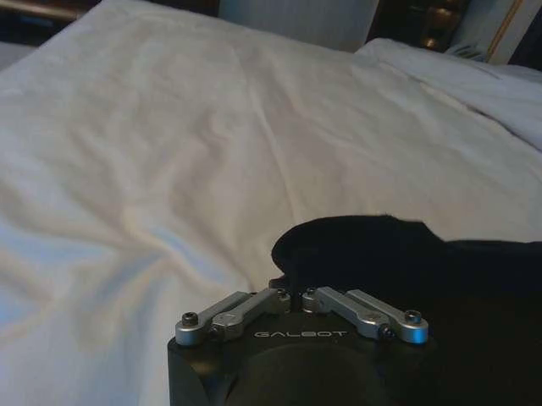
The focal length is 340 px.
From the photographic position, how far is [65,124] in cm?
38.8

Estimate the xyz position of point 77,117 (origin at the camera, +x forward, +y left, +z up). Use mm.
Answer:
(410, 240, 112)

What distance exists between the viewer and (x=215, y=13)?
2481 mm

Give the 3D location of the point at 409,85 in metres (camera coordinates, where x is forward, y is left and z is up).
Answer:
(0.930, -0.386, 0.342)

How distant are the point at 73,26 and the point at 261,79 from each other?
0.525 m

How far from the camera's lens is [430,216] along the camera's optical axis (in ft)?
1.381

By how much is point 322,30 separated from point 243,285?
3.449m

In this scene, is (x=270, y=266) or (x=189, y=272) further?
(x=270, y=266)

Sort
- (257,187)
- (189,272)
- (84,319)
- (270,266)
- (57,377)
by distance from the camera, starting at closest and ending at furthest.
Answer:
(57,377)
(84,319)
(189,272)
(270,266)
(257,187)

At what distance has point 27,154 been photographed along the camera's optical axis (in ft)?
1.085

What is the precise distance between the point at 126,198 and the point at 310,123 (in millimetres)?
358

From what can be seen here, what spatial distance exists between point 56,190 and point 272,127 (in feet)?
0.995

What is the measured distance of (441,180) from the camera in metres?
0.503

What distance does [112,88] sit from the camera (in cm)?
51.9

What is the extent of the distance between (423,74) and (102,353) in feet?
4.192

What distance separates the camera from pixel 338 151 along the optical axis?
1.628 feet

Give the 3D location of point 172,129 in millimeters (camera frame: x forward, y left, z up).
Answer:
(436, 130, 102)

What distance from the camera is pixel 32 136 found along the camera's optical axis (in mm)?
356

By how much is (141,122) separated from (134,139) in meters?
0.054

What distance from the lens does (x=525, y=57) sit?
70.78 inches

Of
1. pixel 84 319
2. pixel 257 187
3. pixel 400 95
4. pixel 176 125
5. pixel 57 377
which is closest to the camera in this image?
pixel 57 377

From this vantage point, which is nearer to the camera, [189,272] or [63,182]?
[189,272]

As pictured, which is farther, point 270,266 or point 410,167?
point 410,167
